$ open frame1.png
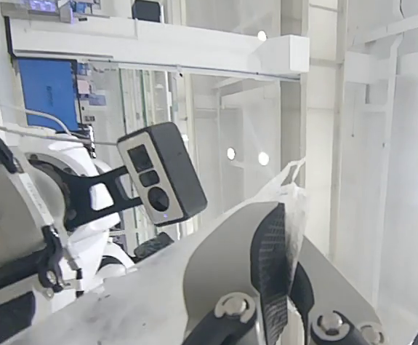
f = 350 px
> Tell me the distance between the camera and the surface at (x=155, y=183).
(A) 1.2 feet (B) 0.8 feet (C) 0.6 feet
B
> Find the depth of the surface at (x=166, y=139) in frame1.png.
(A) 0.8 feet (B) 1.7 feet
A
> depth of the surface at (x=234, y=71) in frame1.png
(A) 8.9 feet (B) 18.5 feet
B
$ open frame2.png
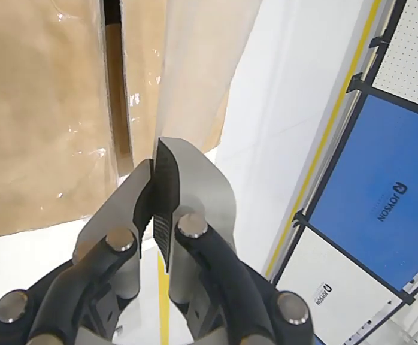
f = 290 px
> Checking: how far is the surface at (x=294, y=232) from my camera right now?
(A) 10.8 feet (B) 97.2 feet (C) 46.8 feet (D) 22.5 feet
A
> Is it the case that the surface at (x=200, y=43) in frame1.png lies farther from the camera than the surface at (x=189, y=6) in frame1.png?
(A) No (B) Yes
A
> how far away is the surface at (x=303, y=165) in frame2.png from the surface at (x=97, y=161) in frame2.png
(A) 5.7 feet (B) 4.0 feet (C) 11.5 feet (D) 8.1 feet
D
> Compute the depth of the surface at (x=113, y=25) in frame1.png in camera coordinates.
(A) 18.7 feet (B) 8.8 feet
A
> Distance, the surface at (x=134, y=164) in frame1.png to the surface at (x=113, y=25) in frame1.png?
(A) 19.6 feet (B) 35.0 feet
A
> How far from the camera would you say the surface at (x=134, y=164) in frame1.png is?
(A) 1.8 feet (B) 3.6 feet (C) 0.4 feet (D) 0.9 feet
D
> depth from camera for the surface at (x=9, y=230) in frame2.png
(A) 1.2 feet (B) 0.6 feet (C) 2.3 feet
B
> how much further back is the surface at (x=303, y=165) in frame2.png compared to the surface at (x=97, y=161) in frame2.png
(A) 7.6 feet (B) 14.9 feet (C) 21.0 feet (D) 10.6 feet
A
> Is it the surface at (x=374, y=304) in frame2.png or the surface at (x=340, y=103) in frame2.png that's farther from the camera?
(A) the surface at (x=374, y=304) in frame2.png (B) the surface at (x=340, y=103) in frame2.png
A
